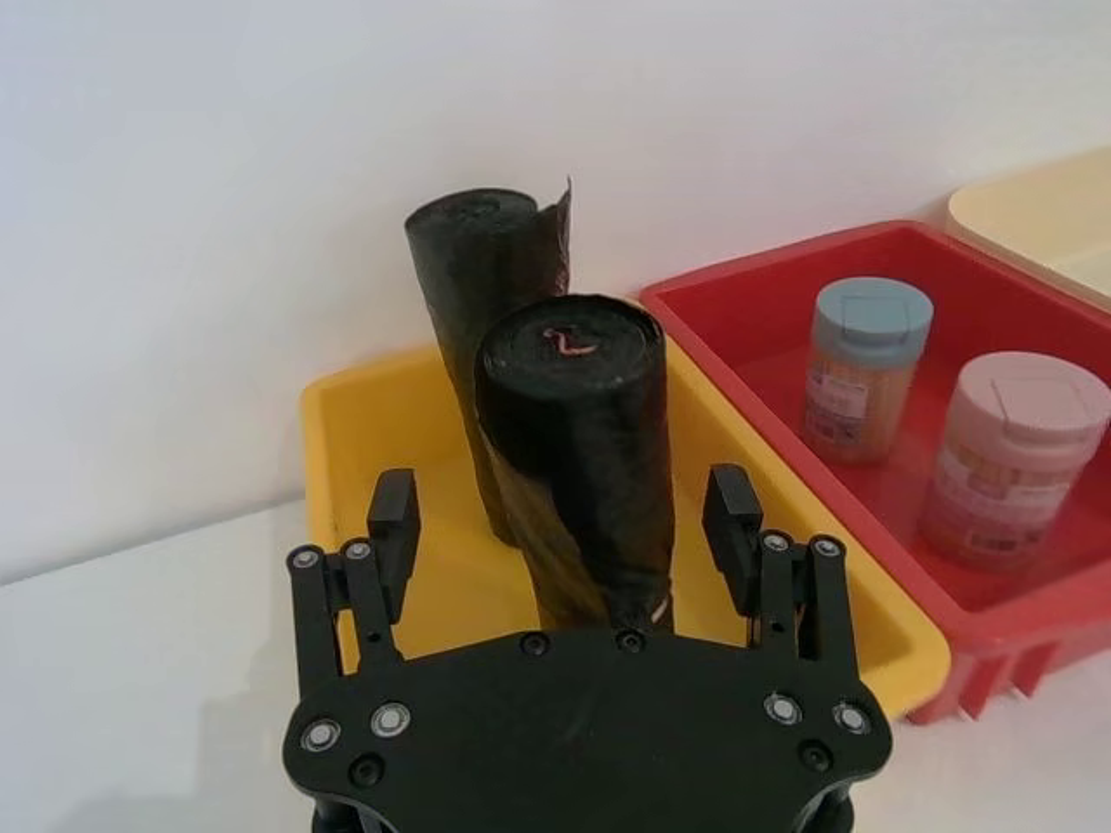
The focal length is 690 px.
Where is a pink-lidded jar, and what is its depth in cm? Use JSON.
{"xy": [1028, 417], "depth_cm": 25.9}
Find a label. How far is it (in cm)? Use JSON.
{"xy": [835, 400], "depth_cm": 34.5}
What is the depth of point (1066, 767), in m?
0.249
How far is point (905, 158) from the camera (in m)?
0.428
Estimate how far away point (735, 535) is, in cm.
16.0
